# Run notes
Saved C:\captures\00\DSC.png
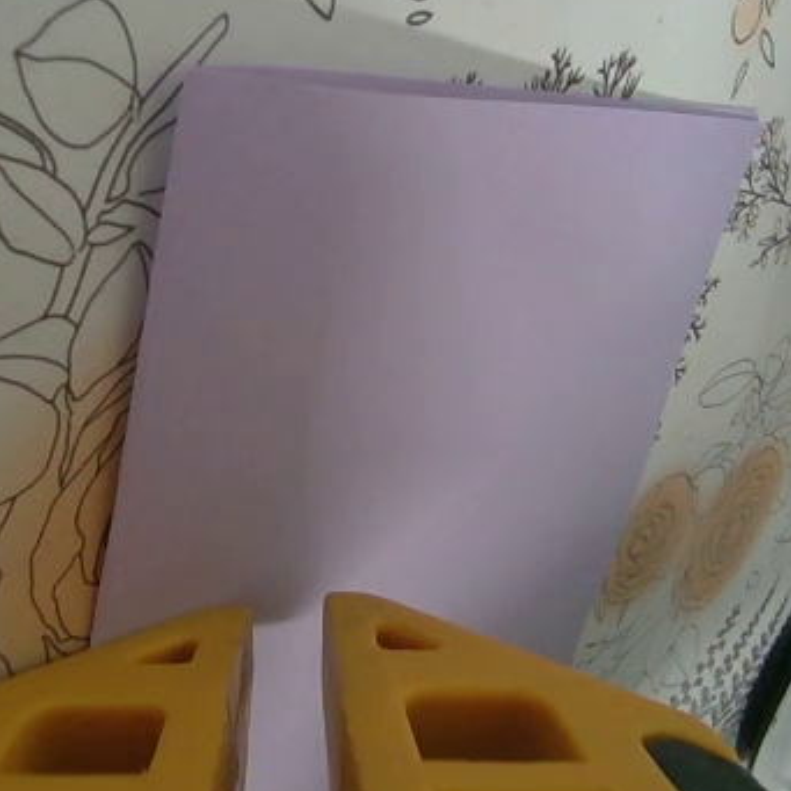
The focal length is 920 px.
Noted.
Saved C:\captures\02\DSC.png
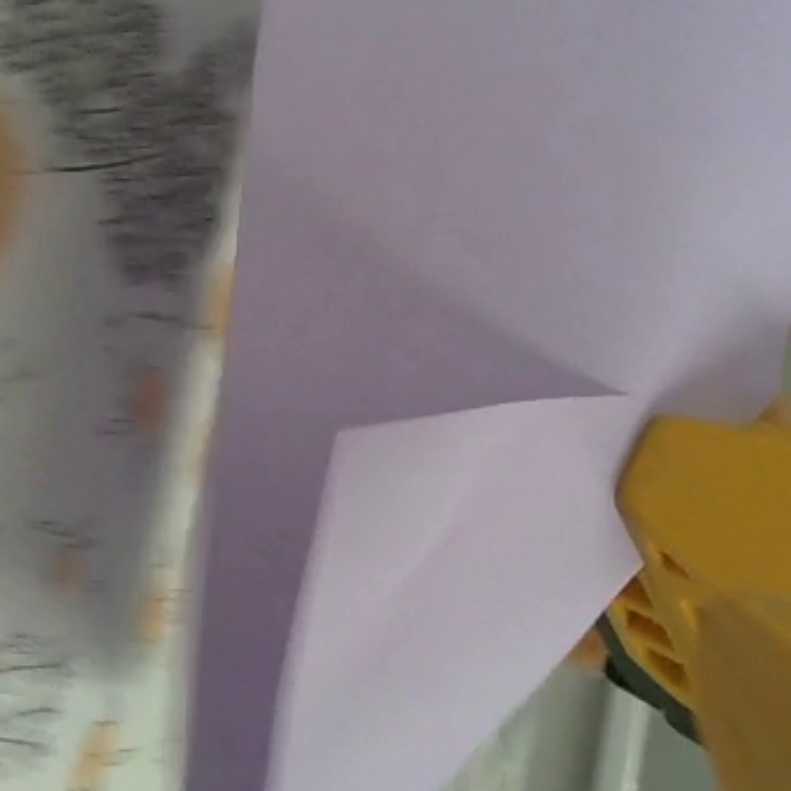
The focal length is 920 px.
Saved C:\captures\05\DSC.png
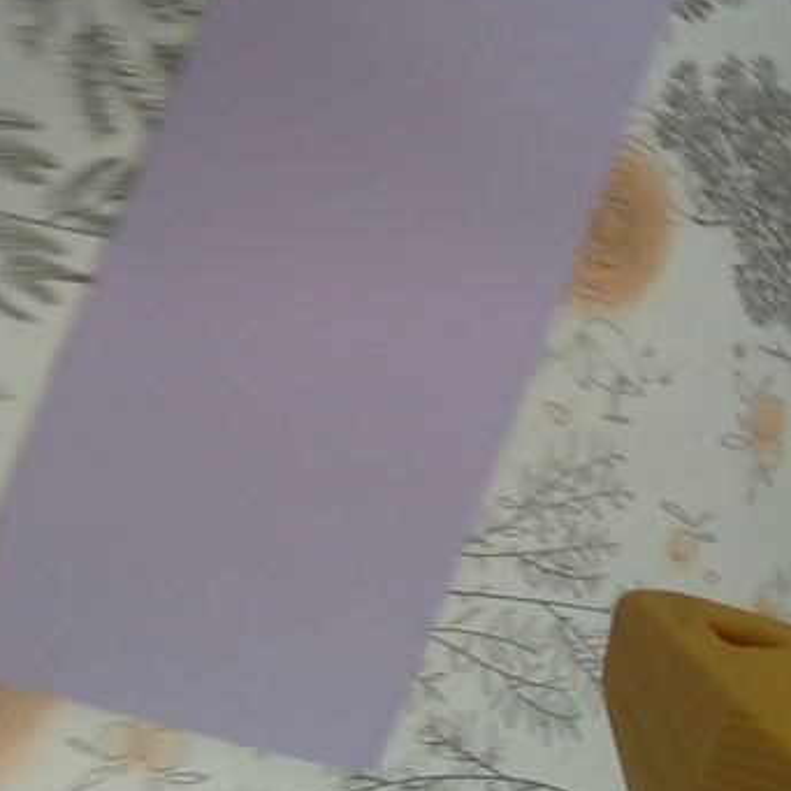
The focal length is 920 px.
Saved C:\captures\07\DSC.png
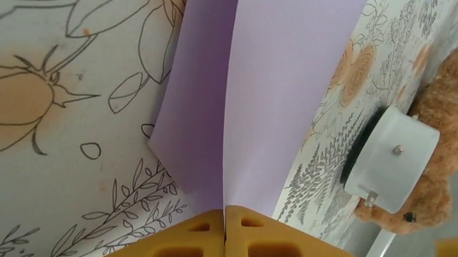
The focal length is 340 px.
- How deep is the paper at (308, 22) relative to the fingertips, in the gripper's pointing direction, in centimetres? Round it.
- 5 centimetres
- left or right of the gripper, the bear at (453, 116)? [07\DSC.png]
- Right
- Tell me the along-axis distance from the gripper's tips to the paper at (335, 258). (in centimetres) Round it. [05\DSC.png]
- 11 centimetres
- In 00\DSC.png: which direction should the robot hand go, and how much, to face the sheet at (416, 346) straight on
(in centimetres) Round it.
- Right: 1 centimetre, then up: 3 centimetres
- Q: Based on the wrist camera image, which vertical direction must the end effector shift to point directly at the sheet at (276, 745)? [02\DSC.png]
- Down
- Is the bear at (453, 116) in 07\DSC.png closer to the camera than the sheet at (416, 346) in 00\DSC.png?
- No
